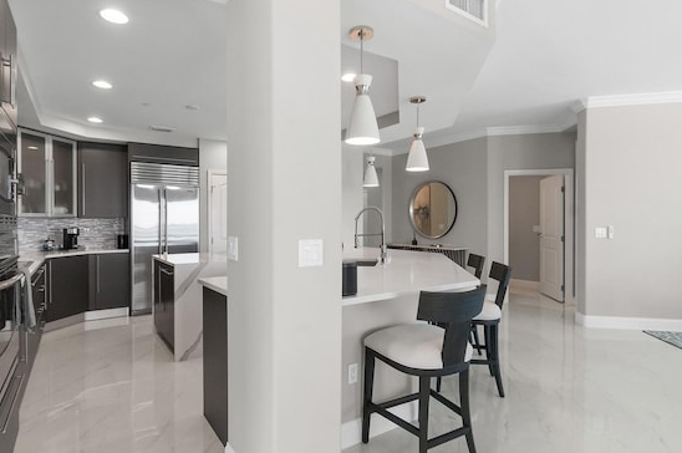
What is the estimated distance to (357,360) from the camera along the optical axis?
2.27m

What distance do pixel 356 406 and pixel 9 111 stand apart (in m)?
2.39

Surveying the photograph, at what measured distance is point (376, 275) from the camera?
260 centimetres

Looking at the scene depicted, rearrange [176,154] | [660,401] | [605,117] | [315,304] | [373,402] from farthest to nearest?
[176,154]
[605,117]
[660,401]
[373,402]
[315,304]

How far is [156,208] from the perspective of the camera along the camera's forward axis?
542 centimetres

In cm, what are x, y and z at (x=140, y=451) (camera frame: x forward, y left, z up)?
(218, 108, -121)

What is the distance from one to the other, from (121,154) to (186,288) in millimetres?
2832

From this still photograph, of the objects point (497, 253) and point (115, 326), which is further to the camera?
point (497, 253)

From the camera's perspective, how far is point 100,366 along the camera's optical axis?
11.3ft

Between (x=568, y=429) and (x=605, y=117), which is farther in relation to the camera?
(x=605, y=117)

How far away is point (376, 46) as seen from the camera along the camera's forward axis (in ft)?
8.19

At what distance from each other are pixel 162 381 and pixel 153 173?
3.24 metres

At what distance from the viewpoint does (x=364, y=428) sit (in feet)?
7.35

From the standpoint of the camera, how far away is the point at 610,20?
2.88m

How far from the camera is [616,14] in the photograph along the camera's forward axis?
2792 millimetres

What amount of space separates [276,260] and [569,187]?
222 inches

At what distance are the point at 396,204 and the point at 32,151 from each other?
18.1 feet

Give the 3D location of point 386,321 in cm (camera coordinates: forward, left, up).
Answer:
(242, -27, -56)

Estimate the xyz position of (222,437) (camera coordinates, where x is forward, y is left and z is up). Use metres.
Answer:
(2.26, 0.66, -1.17)

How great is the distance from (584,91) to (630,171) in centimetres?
107

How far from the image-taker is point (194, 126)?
512 cm

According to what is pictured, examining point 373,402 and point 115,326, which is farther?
point 115,326

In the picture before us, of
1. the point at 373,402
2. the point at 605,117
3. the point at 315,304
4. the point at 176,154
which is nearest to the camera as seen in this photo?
the point at 315,304
